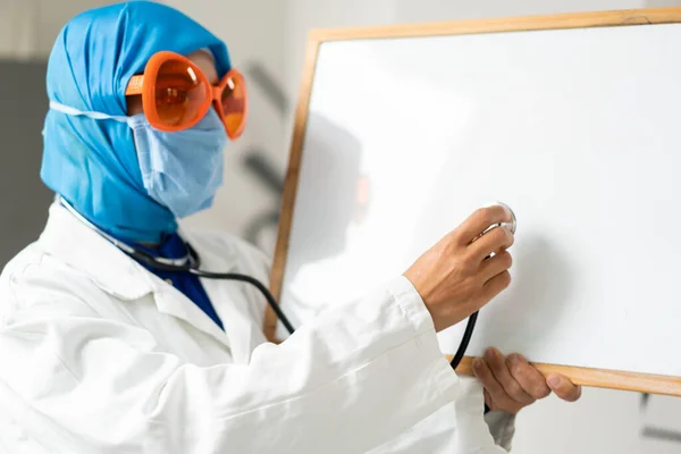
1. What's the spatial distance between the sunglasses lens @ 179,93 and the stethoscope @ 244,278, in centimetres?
21.1 centimetres.
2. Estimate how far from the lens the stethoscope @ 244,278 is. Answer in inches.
46.4 inches.
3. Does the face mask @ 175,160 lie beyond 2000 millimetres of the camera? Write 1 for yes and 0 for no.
0
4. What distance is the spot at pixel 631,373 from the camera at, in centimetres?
101.0 centimetres.
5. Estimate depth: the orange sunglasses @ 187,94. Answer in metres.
1.150 metres.
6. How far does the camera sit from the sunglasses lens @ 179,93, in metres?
1.147 metres.
